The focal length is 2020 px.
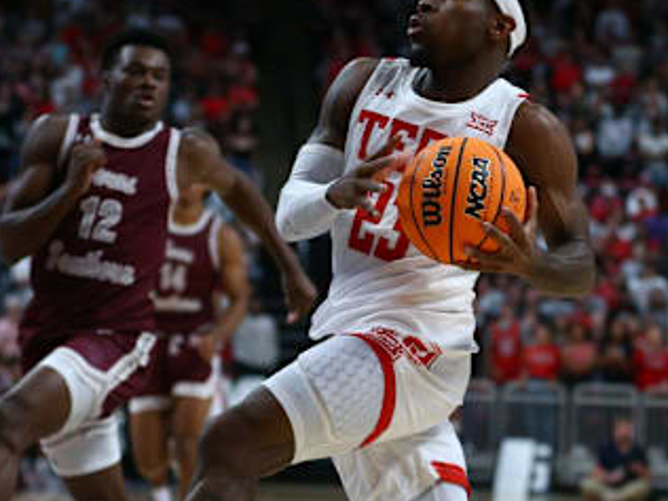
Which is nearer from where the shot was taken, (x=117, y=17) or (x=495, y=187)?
(x=495, y=187)

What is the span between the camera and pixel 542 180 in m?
5.52

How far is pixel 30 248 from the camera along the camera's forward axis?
24.0ft

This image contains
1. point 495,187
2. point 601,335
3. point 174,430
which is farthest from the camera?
point 601,335

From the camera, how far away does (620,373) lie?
1942 centimetres

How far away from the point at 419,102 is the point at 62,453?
2.61 metres

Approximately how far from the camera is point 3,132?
24.4 metres

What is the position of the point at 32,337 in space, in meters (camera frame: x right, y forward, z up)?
(-1.11, 7.59, -0.32)

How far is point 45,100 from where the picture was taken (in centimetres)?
2524

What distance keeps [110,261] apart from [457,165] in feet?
9.14

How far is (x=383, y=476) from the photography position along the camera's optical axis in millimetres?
5401

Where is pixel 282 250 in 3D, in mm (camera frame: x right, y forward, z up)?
(-189, 7432, 0)

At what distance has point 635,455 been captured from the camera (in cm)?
1867

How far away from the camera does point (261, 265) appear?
2302cm

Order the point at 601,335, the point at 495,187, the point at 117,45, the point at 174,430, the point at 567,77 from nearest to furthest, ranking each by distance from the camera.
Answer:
the point at 495,187
the point at 117,45
the point at 174,430
the point at 601,335
the point at 567,77

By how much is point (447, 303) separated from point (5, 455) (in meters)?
2.12

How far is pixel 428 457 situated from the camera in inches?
212

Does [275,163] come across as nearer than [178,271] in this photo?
No

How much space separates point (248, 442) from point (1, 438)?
6.62 ft

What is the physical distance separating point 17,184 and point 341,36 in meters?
22.3

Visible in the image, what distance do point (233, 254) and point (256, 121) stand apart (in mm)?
17021

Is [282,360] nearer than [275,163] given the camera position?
Yes

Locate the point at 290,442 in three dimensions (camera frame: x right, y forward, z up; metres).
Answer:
(-0.11, 5.24, -0.49)
